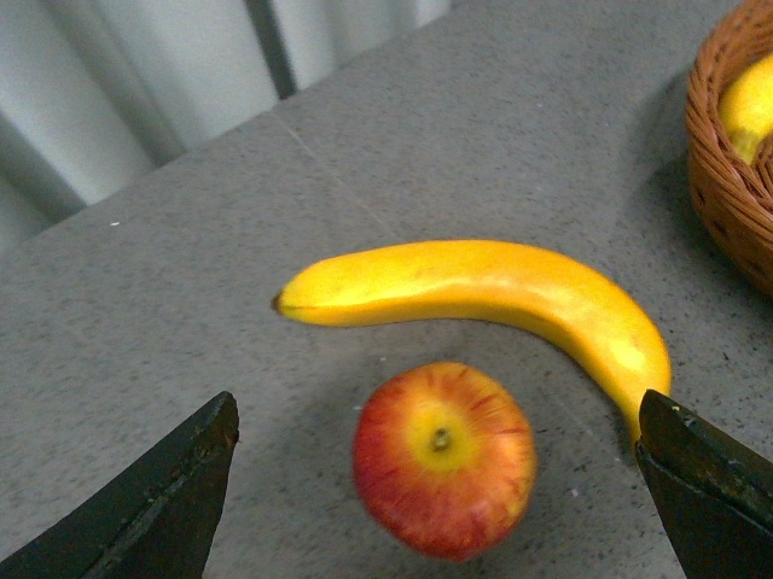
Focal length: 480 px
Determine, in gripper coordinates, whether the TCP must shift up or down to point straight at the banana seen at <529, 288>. down
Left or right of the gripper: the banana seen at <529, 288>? right
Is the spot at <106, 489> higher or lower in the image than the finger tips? lower
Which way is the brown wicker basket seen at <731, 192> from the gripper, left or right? right
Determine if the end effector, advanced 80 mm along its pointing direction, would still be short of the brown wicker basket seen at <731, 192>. yep
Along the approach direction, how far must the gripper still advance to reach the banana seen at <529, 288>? 108 mm
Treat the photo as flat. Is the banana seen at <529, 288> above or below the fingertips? above
